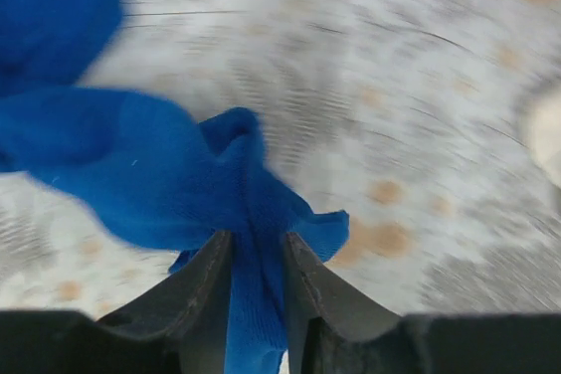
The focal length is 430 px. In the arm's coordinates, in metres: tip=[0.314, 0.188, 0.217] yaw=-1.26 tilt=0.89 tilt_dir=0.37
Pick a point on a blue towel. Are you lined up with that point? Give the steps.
Blue towel: pixel (168, 174)
Going straight down, the gripper lands at: (278, 210)
Error right in the picture ≈ -0.071 m
Error up in the picture ≈ 0.028 m
Picture right, in the arm's axes = (cos(yaw), sin(yaw)) = (cos(-1.26), sin(-1.26)) = (0.306, -0.952)
Picture up, in the arm's axes = (-sin(yaw), cos(yaw)) = (0.952, 0.306)
Move = error right × picture right + error up × picture up = -0.071 × (0.306, -0.952) + 0.028 × (0.952, 0.306) = (0.005, 0.076) m
Goal = tip + move = (0.314, 0.188) + (0.005, 0.076) = (0.319, 0.264) m
Length of the move = √(0.005² + 0.076²) = 0.076 m
Lined up (within 0.02 m)? 0.076 ≥ 0.02, so no
